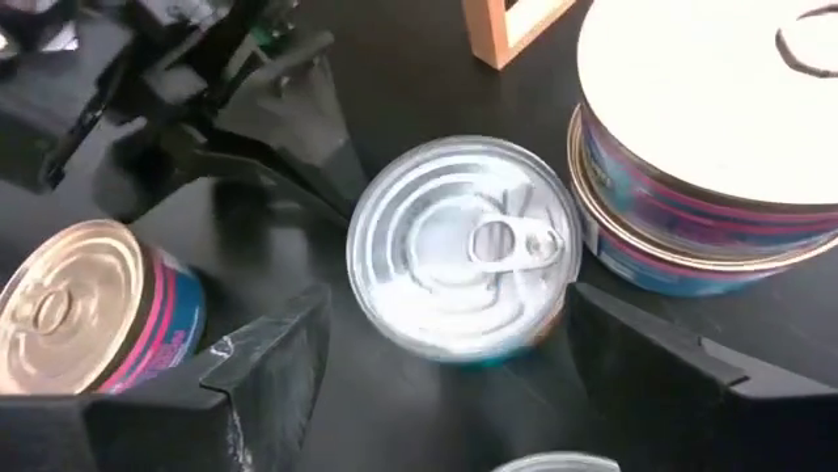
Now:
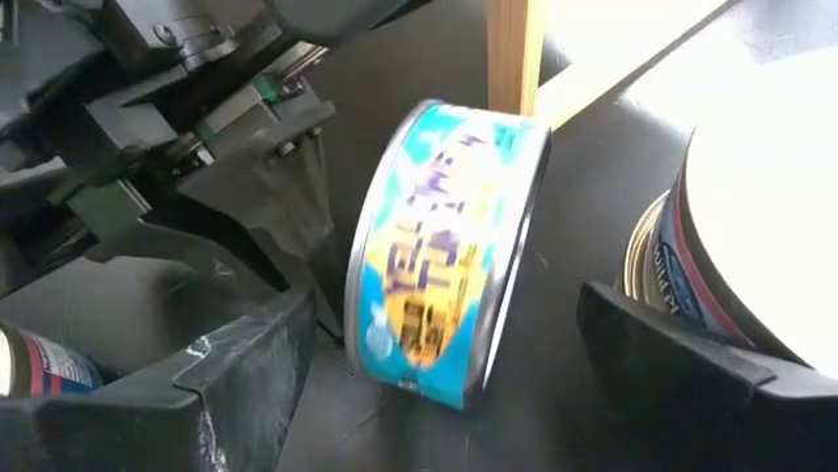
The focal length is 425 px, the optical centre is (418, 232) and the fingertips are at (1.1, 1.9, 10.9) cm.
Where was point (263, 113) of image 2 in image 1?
[258, 57]
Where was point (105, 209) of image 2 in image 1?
[176, 145]
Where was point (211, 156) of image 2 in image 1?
[233, 96]
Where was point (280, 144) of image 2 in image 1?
[275, 80]
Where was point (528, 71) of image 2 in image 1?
[493, 3]
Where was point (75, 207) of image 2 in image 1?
[163, 146]
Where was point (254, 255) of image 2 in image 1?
[285, 167]
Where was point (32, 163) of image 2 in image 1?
[127, 119]
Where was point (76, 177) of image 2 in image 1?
[154, 126]
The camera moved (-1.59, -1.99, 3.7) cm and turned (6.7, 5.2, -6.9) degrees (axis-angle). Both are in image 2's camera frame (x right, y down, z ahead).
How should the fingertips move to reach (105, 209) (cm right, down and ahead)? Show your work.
In image 1: (176, 145)
Lens distortion: small
Without the rotation = (176, 145) rotated by (-6.7, -5.2, 6.9) degrees = (138, 161)
Disparity in y = 161 − 209 = -48 px
Pixels from centre = 161 − 232 = -71 px
Depth = (focal length × move down − pixels from centre × move ahead) ÷ disparity = (425 × (-1.99) − (-71) × 3.7) ÷ (-48) = (-845.75 − (-262.7)) ÷ (-48) = -583.05 ÷ (-48) = 12.1 cm
Right of the camera = (x − centre x) × depth ÷ focal length = (105 − 418) × 12.1 ÷ 425 = -8.9 cm
Down from the camera = (y − centre y) × depth ÷ focal length = (209 − 232) × 12.1 ÷ 425 = -0.7 cm
From the fingertips = (right, down, depth) − fingertips = (-8.9, -0.7, 12.1) − (1.1, 1.9, 10.9) = (-10.0, -2.6, 1.2) cm
Would the fingertips close on that exact spot? no
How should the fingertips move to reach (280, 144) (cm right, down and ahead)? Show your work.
In image 1: (275, 80)
Lens distortion: small
Without the rotation = (275, 80) rotated by (-6.7, -5.2, 6.9) degrees = (253, 112)
Disparity in y = 112 − 144 = -32 px
Pixels from centre = 112 − 232 = -120 px
Depth = (focal length × move down − pixels from centre × move ahead) ÷ disparity = (425 × (-1.99) − (-120) × 3.7) ÷ (-32) = (-845.75 − (-444)) ÷ (-32) = -401.75 ÷ (-32) = 12.6 cm
Right of the camera = (x − centre x) × depth ÷ focal length = (280 − 418) × 12.6 ÷ 425 = -4.1 cm
Down from the camera = (y − centre y) × depth ÷ focal length = (144 − 232) × 12.6 ÷ 425 = -2.6 cm
From the fingertips = (right, down, depth) − fingertips = (-4.1, -2.6, 12.6) − (1.1, 1.9, 10.9) = (-5.2, -4.5, 1.7) cm
Would the fingertips close on that exact spot? no
